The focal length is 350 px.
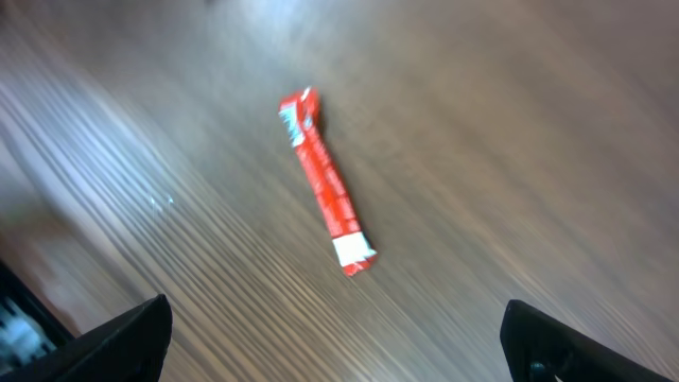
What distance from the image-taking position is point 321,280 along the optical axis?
0.979 ft

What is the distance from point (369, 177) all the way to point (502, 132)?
10.7 cm

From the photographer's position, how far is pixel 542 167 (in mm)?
260

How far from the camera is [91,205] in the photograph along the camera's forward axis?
0.331 meters

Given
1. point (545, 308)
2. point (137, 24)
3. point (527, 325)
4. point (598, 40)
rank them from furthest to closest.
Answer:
point (137, 24) → point (545, 308) → point (598, 40) → point (527, 325)

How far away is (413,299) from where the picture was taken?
0.939 ft

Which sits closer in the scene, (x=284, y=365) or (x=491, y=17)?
(x=491, y=17)

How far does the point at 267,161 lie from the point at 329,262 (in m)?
0.101

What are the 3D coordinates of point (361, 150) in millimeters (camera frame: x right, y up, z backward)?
(21, 33, -282)

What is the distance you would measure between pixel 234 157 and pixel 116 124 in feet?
0.402

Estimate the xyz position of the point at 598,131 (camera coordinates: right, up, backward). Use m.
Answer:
(0.194, 0.044, -0.251)

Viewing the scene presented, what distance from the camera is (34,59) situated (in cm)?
32.8

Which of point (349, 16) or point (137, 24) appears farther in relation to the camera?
point (137, 24)

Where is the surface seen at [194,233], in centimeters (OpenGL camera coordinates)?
(-13.0, -4.0, -31.5)

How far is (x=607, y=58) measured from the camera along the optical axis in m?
0.246

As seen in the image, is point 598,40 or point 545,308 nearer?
point 598,40

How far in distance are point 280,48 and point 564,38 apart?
8.53 inches

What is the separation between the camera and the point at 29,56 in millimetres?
328

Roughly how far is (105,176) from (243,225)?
14.6 centimetres

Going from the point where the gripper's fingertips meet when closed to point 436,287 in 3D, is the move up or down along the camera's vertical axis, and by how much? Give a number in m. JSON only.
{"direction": "down", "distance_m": 0.045}

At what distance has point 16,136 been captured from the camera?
1.114 ft

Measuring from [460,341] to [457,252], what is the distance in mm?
75

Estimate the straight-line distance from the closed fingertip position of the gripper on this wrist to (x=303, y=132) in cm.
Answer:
20.1

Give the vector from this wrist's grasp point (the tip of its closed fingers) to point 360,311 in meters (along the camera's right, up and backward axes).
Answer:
(0.021, -0.069, -0.200)

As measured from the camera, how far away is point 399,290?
0.287 metres

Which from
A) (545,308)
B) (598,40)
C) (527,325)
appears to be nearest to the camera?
(527,325)

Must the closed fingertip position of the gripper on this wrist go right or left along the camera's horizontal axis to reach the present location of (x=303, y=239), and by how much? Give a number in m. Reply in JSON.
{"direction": "left", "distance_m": 0.028}
